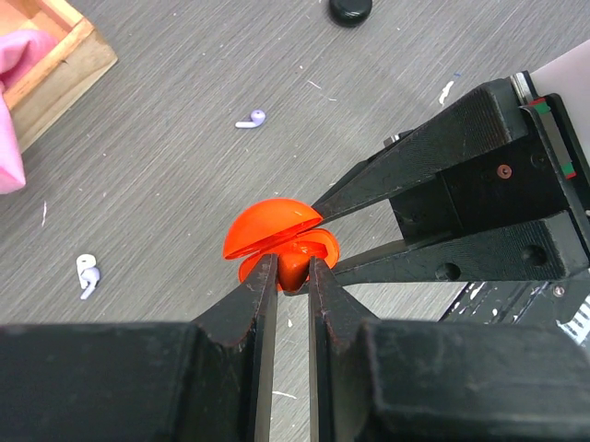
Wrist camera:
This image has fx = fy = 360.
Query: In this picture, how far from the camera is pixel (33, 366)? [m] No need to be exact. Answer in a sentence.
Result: The depth is 0.03m.
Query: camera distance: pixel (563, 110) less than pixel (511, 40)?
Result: Yes.
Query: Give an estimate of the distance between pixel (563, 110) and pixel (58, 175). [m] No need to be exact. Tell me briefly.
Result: 0.41m
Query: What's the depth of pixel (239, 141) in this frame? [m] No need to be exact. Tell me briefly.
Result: Roughly 0.38m from the viewpoint.
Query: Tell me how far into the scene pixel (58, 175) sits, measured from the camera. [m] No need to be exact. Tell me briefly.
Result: 0.37m.
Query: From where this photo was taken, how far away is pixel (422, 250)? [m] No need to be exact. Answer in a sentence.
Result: That's 0.15m.
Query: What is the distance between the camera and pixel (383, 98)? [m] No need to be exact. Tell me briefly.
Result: Somewhere near 0.40m.
